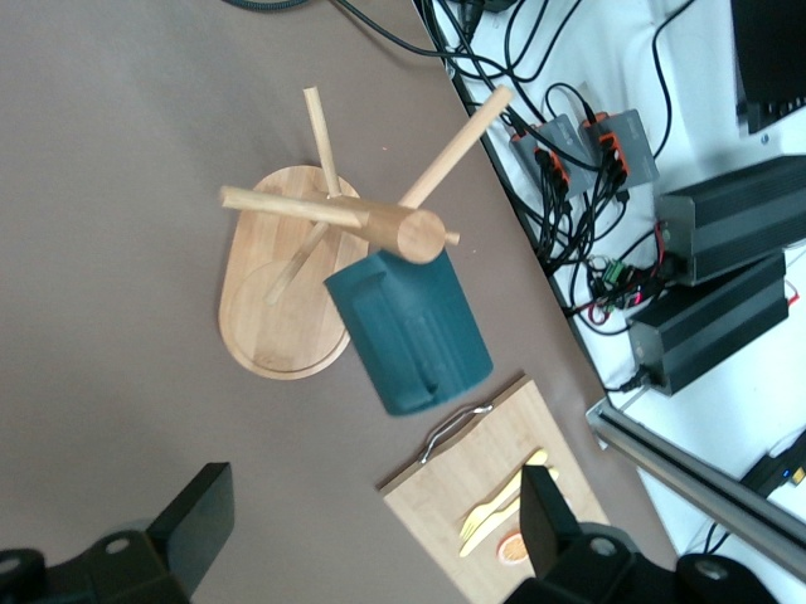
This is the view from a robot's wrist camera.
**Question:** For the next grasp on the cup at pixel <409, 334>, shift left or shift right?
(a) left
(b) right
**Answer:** b

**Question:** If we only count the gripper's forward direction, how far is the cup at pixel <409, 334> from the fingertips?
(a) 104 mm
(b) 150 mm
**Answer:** a

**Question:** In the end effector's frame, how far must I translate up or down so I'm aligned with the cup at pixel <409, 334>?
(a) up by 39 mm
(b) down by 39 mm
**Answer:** a

